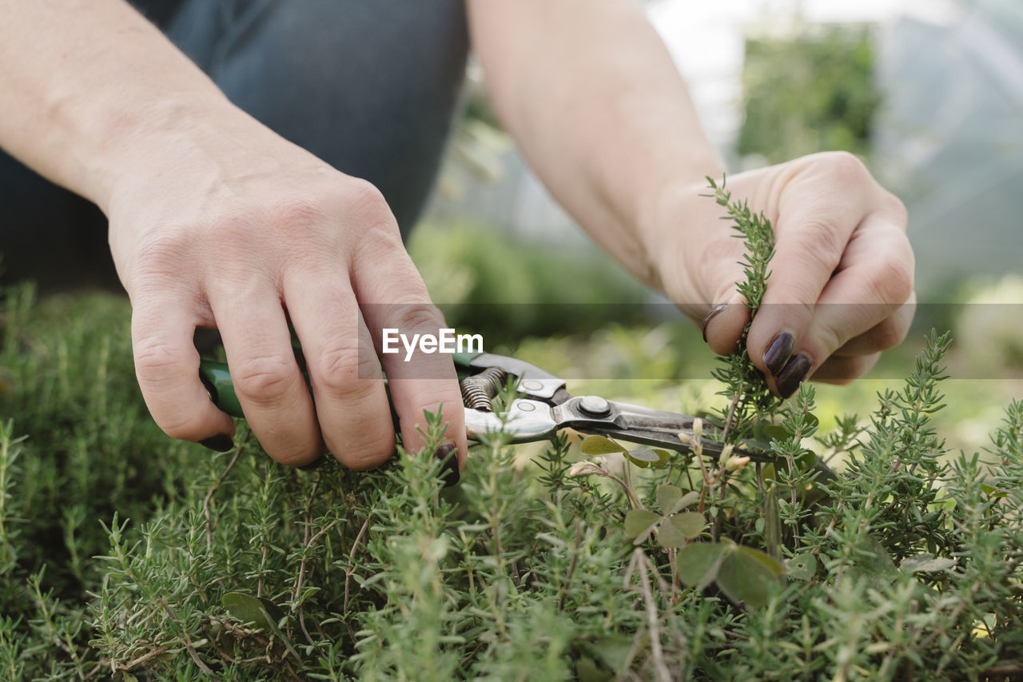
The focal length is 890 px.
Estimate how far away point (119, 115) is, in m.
0.30
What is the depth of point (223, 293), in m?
0.26
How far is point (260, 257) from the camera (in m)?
0.27
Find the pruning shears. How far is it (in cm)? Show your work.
Position in the image: (531, 405)
Endpoints: (200, 368), (773, 459)
Apparent size = √((773 - 200)² + (459 - 368)²) = 580 px
Real size ≈ 18.5 cm
Depth = focal length · real size / apparent size = 890 · 18.5 / 580 = 28.4 cm
